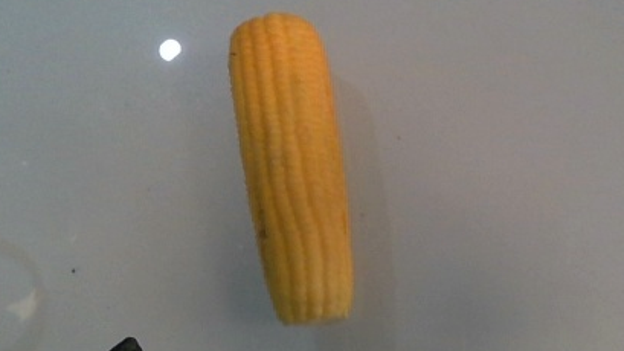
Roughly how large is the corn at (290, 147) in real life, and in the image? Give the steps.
True size ~ 14.7 cm
Edges: (270, 14), (316, 320)
Size in pixels = sqrt((316 - 270)**2 + (320 - 14)**2) = 309 px
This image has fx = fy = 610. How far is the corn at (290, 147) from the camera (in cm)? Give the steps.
Depth = focal length * true size / size in pixels = 610 * 14.7 / 309 = 29.0 cm
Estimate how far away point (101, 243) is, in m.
0.337
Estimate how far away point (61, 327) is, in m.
0.331
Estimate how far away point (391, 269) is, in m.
0.314
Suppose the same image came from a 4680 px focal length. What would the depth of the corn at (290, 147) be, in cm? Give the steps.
Depth = focal length * true size / size in pixels = 4680 * 14.7 / 309 = 222.6 cm
